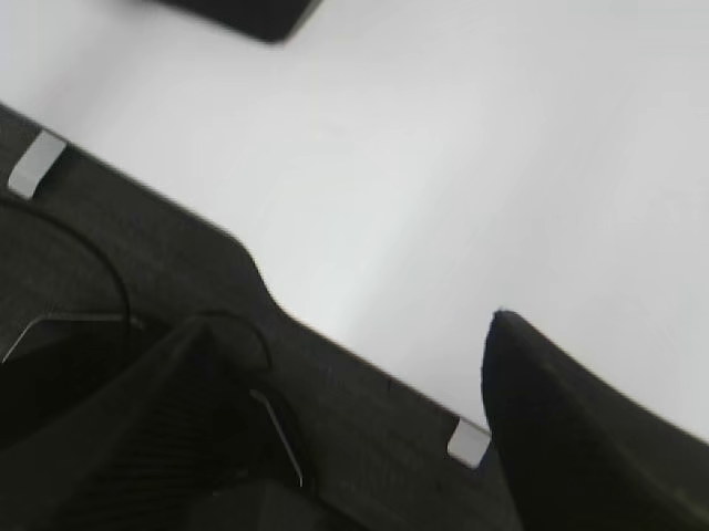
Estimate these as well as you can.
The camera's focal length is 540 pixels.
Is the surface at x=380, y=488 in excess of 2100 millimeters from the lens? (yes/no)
No
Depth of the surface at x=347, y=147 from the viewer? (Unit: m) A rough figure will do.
0.29 meters
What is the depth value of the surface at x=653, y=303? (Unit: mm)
268 millimeters
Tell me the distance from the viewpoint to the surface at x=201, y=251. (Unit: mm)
920 millimeters
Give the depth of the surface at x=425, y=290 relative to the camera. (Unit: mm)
274 millimeters
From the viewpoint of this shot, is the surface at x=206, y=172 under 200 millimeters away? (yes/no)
No
